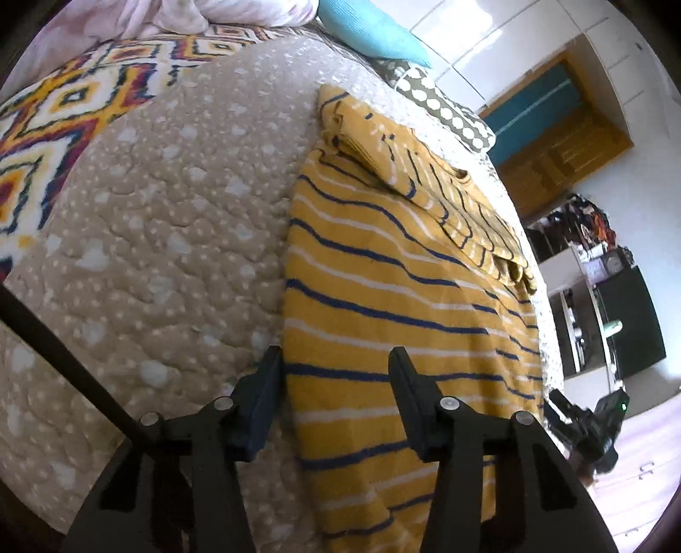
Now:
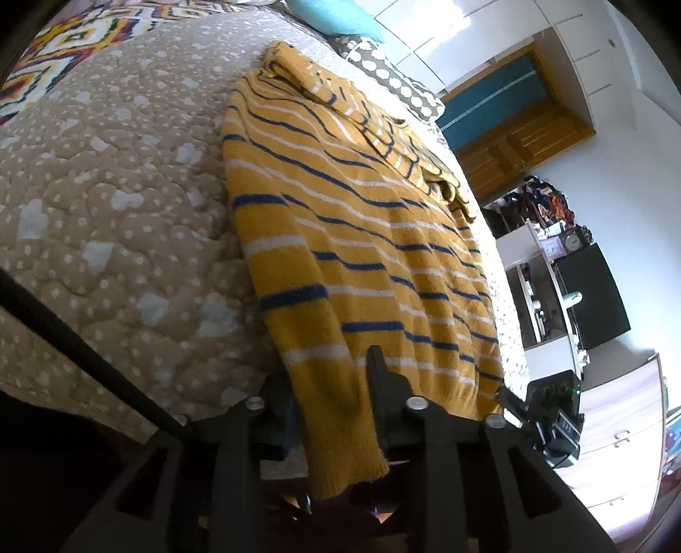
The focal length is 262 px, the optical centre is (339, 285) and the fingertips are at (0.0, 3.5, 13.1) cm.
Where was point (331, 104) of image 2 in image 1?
[410, 197]
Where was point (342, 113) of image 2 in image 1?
[422, 207]
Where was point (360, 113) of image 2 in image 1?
[439, 203]
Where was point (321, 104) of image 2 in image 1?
[399, 198]
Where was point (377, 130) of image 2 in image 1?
[457, 224]
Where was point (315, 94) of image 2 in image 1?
[392, 186]
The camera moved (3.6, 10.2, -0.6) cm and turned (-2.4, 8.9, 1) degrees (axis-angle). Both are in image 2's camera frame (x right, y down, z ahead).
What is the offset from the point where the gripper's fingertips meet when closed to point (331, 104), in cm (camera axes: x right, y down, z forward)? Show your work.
In image 1: (410, 197)
Lens distortion: too large to triangulate
Depth by eye ≈ 22.6 cm
Right of the camera ≈ -0.8 cm
Down from the camera ≈ -19.0 cm
Offset = (right, down, depth) - fingertips = (-0.8, -19.0, 22.6) - (0.0, 3.5, 13.1) = (-0.8, -22.5, 9.5) cm
Would closing now pinch that exact spot? no
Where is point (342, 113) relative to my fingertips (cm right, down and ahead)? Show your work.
In image 1: (422, 207)
Lens distortion: too large to triangulate
Depth by eye ≈ 23.9 cm
Right of the camera ≈ 0.4 cm
Down from the camera ≈ -18.5 cm
Offset = (right, down, depth) - fingertips = (0.4, -18.5, 23.9) - (0.0, 3.5, 13.1) = (0.4, -22.0, 10.8) cm
Would closing now pinch that exact spot? no
